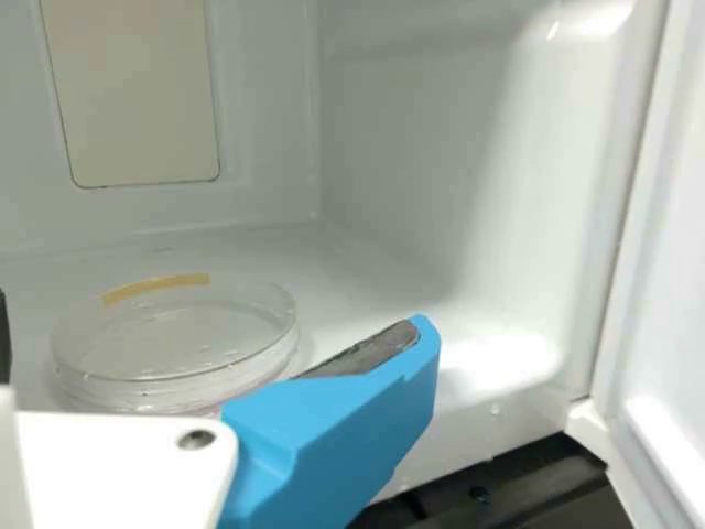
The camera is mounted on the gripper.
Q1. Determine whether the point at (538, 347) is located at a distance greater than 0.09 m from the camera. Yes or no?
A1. yes

